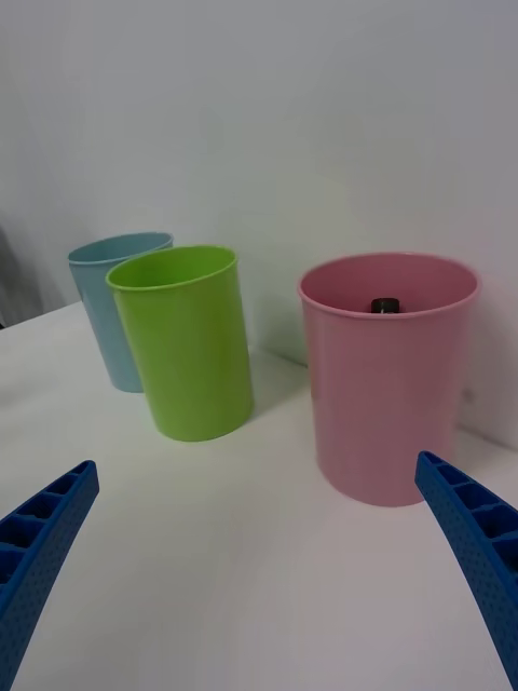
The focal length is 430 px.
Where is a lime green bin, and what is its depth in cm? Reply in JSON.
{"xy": [183, 327], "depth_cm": 48.5}
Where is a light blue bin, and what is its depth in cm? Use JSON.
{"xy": [91, 267], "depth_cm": 58.6}
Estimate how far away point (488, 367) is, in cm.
47.3
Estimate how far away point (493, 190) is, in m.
0.398
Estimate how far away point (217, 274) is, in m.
0.477
